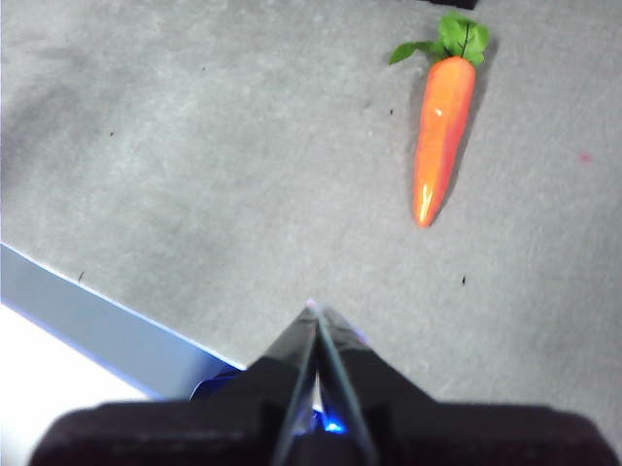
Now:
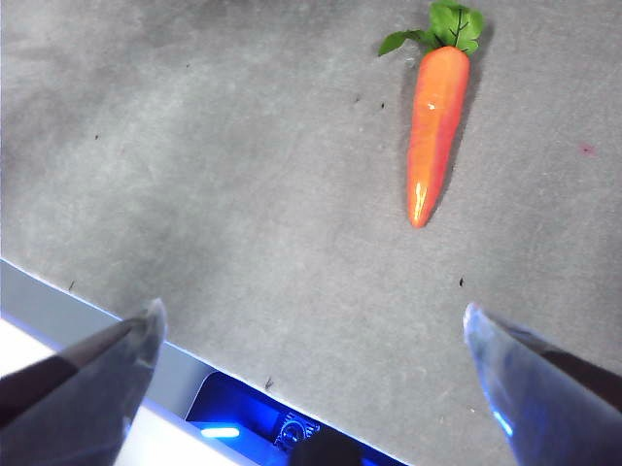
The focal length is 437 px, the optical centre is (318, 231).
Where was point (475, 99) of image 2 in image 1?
[480, 108]
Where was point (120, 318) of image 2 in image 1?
[129, 308]
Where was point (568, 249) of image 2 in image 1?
[566, 250]
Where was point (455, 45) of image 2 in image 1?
[462, 55]
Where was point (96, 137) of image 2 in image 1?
[111, 134]
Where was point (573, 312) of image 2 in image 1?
[571, 310]
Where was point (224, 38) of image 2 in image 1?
[239, 44]
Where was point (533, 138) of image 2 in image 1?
[534, 146]
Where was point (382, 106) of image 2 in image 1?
[391, 112]
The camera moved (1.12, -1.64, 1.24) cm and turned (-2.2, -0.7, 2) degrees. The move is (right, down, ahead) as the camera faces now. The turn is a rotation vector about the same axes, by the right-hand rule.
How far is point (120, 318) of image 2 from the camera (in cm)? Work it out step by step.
Match in image 1: (129, 308)
Lens distortion: small
Without the rotation = (129, 308) rotated by (2.2, 0.7, -2) degrees = (139, 297)
Disparity in y = 297 - 318 = -21 px
Pixels from centre = 297 - 231 = 66 px
Depth = (focal length * move down - pixels from centre * move ahead) / disparity = (437 * (-1.64) - 66 * 1.24) / (-21) = (-716.68 - 81.84) / (-21) = -798.52 / (-21) = 38.0 cm
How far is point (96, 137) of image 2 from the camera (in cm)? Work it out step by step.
Match in image 1: (111, 134)
Lens distortion: small
Without the rotation = (111, 134) rotated by (2.2, 0.7, -2) degrees = (112, 124)
Disparity in x = 112 - 96 = 16 px
Pixels from centre = 112 - 318 = -206 px
Depth = (focal length * move right - pixels from centre * move ahead) / disparity = (437 * 1.12 - (-206) * 1.24) / 16 = (489.44 - (-255.44)) / 16 = 744.88 / 16 = 46.6 cm
